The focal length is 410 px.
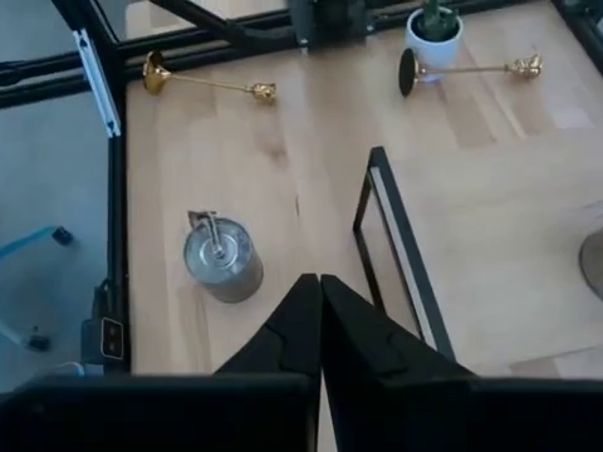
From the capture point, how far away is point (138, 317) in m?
0.499

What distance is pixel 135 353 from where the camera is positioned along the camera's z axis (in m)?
0.480

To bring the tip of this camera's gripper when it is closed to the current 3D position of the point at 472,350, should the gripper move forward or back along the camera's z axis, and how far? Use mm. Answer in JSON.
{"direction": "forward", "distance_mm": 218}

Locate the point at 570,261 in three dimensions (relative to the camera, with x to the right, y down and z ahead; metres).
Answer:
(0.227, 0.030, 0.352)

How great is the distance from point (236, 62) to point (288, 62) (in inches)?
3.34

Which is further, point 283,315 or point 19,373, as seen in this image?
point 19,373

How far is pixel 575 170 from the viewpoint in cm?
38.7

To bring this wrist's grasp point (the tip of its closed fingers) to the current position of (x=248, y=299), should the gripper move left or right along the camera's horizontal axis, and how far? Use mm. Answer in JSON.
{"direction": "left", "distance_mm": 72}

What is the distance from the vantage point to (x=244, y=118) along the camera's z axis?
24.13 inches

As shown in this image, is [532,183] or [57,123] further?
[57,123]

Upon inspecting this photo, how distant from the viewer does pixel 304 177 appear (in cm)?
56.6

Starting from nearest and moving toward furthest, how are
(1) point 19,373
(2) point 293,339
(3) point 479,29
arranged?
(2) point 293,339 < (3) point 479,29 < (1) point 19,373

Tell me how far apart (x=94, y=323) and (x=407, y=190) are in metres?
0.362

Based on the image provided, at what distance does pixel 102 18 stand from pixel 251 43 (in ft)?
0.731

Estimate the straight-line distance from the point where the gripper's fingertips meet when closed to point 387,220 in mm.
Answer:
256

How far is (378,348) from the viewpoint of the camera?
67 mm

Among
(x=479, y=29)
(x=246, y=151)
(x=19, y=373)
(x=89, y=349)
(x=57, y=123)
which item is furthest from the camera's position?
(x=57, y=123)

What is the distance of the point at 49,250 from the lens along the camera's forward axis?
4.715 ft

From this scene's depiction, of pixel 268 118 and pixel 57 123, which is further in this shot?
pixel 57 123

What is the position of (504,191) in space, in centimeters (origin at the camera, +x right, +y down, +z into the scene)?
(18.6, -3.2, 38.2)

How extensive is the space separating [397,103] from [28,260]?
4.695 ft

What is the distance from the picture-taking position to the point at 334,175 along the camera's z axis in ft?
1.855

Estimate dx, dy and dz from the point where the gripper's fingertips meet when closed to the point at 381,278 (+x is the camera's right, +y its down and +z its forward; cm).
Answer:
(9.1, 4.6, 39.4)

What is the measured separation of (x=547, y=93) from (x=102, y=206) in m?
1.425

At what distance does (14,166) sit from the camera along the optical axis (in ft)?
5.253

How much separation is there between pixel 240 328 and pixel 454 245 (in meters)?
0.263

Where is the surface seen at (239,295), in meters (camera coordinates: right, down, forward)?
(-0.074, 0.082, 0.478)
